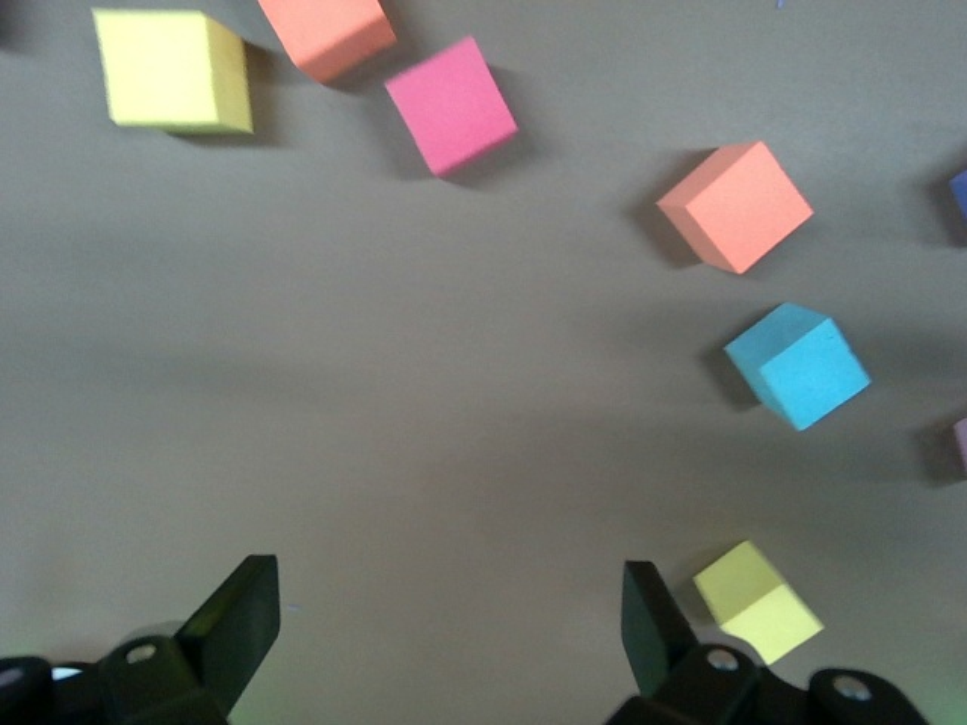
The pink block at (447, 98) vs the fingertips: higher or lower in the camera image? The pink block at (447, 98) is higher in the camera image.
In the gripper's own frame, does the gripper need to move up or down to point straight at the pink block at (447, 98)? For pointing at the pink block at (447, 98), the required vertical shift in the gripper frame is up.
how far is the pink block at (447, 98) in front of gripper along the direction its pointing About 21 cm along the axis.
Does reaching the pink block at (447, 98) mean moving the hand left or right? Hmm, left.
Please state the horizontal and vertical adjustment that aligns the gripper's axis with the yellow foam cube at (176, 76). The gripper should go 18 cm to the left and 22 cm up.
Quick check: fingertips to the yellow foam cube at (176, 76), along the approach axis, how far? Around 20 cm forward.
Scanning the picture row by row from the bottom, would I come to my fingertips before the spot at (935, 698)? No.
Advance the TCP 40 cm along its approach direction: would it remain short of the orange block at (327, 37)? no
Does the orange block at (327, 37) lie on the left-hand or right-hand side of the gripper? I'd say left.
